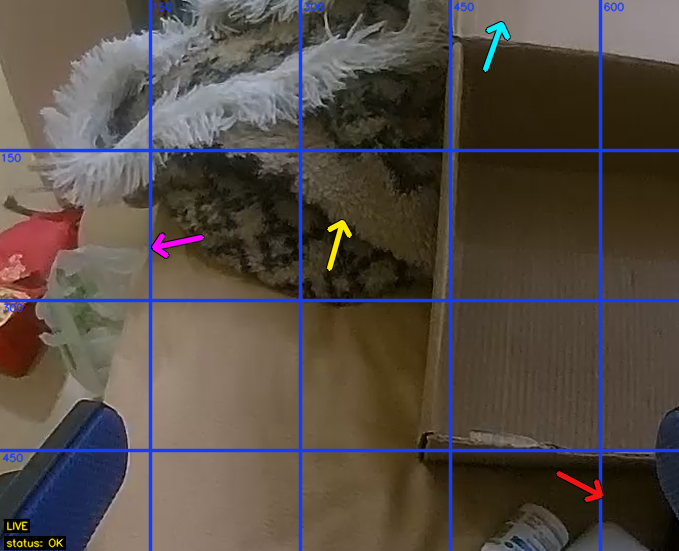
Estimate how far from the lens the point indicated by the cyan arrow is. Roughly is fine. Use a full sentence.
In this image, the depth of the point indicated by the cyan arrow is roughly 284 mm.
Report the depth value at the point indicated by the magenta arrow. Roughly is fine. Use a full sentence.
In this image, the depth of the point indicated by the magenta arrow is roughly 403 mm.
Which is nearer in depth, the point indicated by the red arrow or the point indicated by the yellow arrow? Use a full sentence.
Checking the point indicated by the red arrow against the point indicated by the yellow arrow, the one with less depth is the point indicated by the red arrow.
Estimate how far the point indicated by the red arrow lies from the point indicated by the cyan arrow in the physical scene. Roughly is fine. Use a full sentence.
Measured point to point, the point indicated by the cyan arrow and the point indicated by the red arrow are 235 mm apart.
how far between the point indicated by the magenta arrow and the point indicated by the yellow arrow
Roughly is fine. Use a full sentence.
The real-world distance between the point indicated by the magenta arrow and the point indicated by the yellow arrow is approximately 139 mm.
